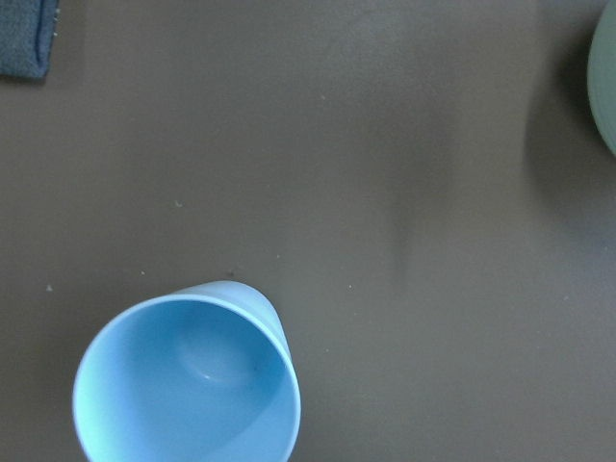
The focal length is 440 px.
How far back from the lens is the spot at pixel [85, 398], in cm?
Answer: 15.2 centimetres
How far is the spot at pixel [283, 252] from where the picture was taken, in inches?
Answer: 9.1 inches
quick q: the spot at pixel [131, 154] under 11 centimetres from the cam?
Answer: no
